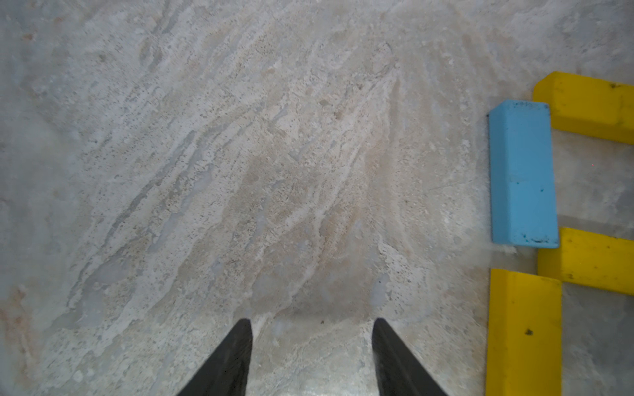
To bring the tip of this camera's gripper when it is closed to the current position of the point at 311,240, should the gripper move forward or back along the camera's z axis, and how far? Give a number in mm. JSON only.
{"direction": "forward", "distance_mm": 51}

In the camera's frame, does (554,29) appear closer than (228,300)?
No

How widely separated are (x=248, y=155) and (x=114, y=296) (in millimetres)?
121

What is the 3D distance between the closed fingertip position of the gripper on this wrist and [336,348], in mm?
55

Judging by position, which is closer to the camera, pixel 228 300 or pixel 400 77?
pixel 228 300

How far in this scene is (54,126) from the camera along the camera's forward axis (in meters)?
0.161

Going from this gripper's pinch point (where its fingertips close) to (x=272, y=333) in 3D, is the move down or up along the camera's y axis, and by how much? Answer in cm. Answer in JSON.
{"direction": "down", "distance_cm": 2.6}

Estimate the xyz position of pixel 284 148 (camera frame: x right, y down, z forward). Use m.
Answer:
(-0.020, -0.034, 0.156)

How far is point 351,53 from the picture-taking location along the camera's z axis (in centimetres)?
16.6

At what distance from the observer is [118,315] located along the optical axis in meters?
0.141

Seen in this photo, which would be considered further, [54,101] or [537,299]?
[54,101]

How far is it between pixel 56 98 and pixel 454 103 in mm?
291

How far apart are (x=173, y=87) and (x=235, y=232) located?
0.112m

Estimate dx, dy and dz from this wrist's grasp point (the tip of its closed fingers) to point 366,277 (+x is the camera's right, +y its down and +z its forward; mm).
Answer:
(34, -5, 47)

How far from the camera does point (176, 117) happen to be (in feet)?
0.527

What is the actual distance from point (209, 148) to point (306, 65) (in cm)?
9.1

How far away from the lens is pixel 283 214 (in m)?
0.149

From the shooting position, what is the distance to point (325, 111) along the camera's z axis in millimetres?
160

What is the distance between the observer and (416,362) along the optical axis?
0.069 meters

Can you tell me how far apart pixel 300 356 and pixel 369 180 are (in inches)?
4.47

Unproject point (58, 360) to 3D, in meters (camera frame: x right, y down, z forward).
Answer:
(-0.158, 0.093, 0.138)

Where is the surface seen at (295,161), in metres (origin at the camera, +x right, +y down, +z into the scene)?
(-0.012, -0.026, 0.154)

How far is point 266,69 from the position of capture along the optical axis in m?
0.165

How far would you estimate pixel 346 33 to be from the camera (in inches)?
6.65

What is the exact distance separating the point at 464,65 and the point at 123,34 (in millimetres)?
260
